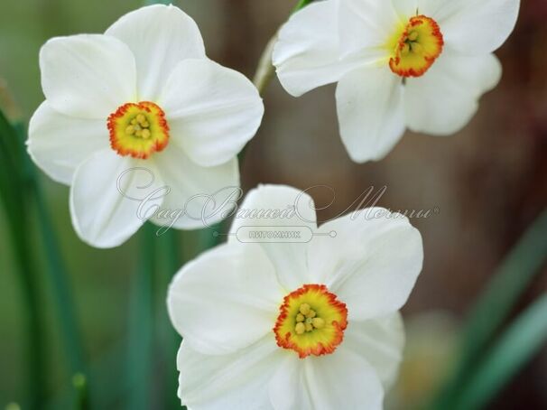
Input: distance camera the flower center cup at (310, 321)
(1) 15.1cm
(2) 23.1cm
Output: (2) 23.1cm
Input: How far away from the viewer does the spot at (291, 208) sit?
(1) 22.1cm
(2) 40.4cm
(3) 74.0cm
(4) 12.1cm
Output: (1) 22.1cm
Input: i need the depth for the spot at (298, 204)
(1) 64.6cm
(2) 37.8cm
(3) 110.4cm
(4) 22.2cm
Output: (4) 22.2cm
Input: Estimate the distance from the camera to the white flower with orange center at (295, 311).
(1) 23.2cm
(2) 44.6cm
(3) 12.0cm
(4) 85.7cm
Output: (1) 23.2cm
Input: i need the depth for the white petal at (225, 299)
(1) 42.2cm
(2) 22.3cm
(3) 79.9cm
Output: (2) 22.3cm
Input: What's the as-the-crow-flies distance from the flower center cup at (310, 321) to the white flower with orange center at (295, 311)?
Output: 0.4cm
